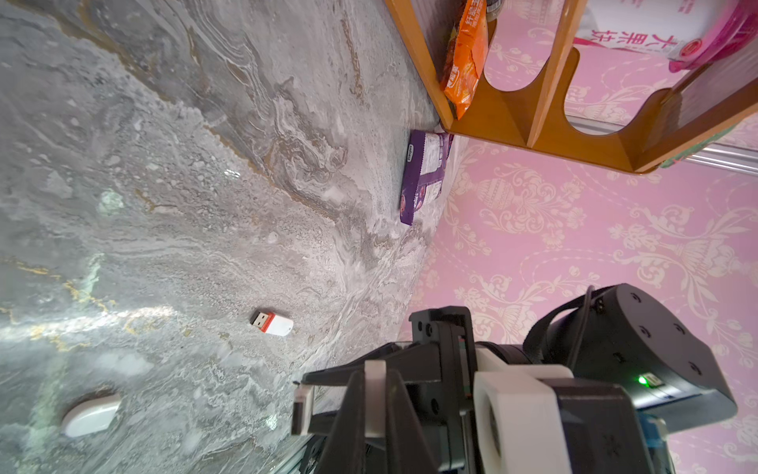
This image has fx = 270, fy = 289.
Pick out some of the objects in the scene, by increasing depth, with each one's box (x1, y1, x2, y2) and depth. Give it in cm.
- white USB flash drive: [252, 312, 294, 336]; 24.6 cm
- orange snack bag: [441, 0, 488, 119]; 34.2 cm
- purple box: [400, 130, 452, 225]; 42.6 cm

